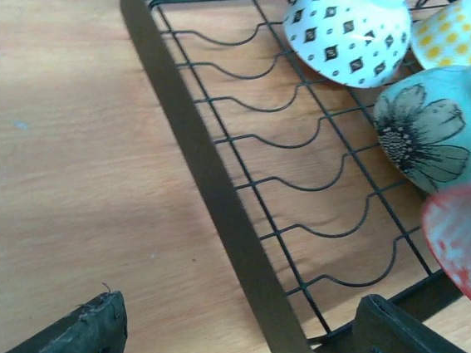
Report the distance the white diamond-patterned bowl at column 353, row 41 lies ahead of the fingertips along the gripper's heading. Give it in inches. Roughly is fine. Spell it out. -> eight inches
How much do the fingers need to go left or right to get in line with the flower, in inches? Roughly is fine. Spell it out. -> right five inches
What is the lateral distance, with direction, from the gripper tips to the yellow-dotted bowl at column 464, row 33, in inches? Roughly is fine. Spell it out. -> right eight inches
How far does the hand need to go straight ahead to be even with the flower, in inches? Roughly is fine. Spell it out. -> seven inches
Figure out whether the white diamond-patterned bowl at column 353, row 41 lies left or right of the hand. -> right
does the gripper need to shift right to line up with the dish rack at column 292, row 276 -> yep
